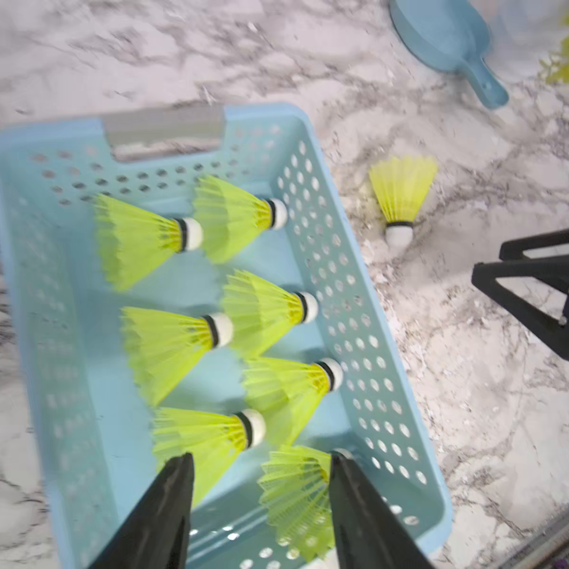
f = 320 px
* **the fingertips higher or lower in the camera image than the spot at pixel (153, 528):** higher
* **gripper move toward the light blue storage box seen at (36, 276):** left 5.3 inches, up 0.3 inches, forward 4.4 inches
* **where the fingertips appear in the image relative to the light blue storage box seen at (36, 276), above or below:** below
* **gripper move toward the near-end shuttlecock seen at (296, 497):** right 1.1 inches, down 5.7 inches, forward 3.2 inches
